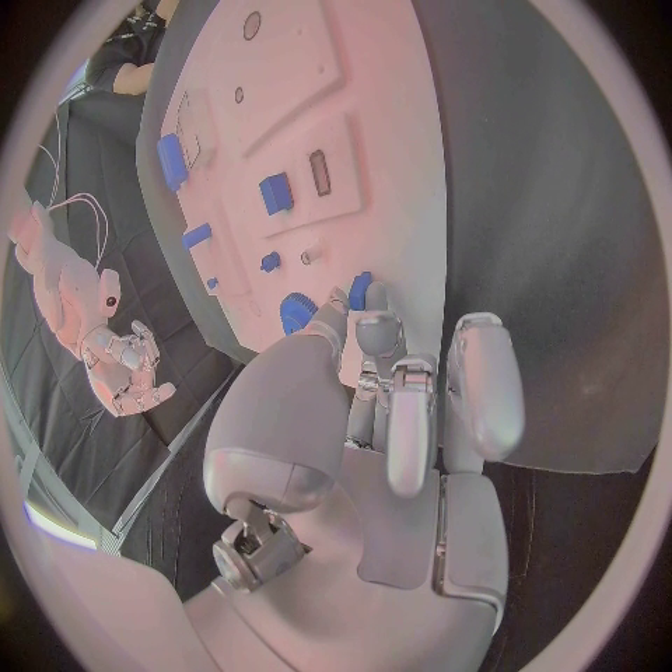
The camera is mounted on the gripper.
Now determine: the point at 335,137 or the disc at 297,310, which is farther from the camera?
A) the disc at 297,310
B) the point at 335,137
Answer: A
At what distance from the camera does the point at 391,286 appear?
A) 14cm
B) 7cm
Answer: A
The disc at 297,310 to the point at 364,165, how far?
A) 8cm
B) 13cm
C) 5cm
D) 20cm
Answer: B
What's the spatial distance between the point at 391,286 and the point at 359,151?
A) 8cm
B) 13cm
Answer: A
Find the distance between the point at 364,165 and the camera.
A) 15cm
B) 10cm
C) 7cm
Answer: B
